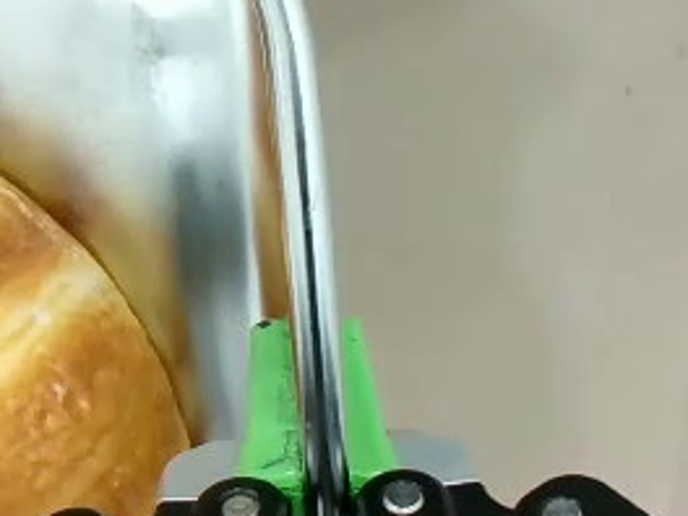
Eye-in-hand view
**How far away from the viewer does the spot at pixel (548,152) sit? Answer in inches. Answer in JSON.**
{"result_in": 14.4}

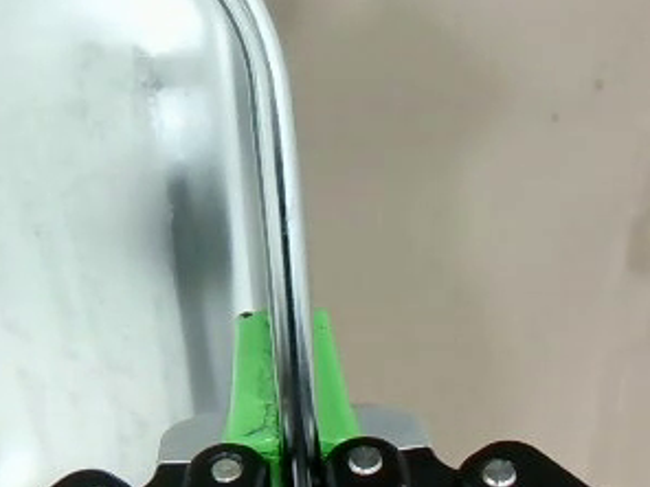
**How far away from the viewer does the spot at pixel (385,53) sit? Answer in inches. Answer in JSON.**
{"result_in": 13.8}

